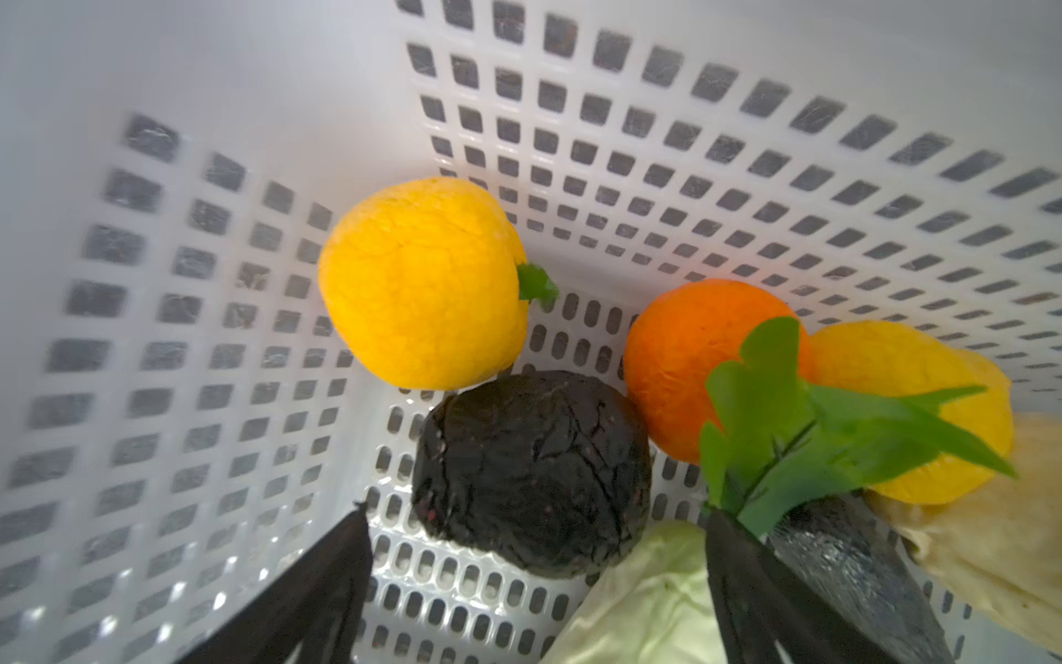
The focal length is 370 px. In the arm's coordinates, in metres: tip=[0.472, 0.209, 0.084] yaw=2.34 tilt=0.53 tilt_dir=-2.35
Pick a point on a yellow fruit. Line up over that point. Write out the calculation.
Yellow fruit: pixel (419, 281)
Spot straight below the gripper: (533, 524)
Offset right in the image ≈ -0.029 m
Offset up in the image ≈ 0.059 m
Image right, in the arm's axes = (cos(yaw), sin(yaw)) = (cos(2.34), sin(2.34)) = (-0.696, 0.718)
Image up, in the arm's axes = (-sin(yaw), cos(yaw)) = (-0.718, -0.696)
Move = offset right * image right + offset up * image up = -0.029 * (-0.696, 0.718) + 0.059 * (-0.718, -0.696) = (-0.022, -0.062) m
New position = tip + move = (0.472, 0.209) + (-0.022, -0.062) = (0.450, 0.147) m
Length of the move = sqrt((-0.022)^2 + (-0.062)^2) = 0.066 m
Lined up before the move (within 0.02 m)? 0.066 >= 0.02, so no
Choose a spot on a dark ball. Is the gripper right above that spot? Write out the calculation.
Dark ball: pixel (529, 460)
Spot straight below the gripper: (533, 524)
Offset right in the image ≈ -0.001 m
Offset up in the image ≈ 0.015 m
Image right, in the arm's axes = (cos(yaw), sin(yaw)) = (cos(2.34), sin(2.34)) = (-0.696, 0.718)
Image up, in the arm's axes = (-sin(yaw), cos(yaw)) = (-0.718, -0.696)
Move = offset right * image right + offset up * image up = -0.001 * (-0.696, 0.718) + 0.015 * (-0.718, -0.696) = (-0.010, -0.011) m
New position = tip + move = (0.472, 0.209) + (-0.010, -0.011) = (0.462, 0.198) m
Length of the move = sqrt((-0.010)^2 + (-0.011)^2) = 0.015 m
Lined up (within 0.02 m)? 0.015 < 0.02, so yes
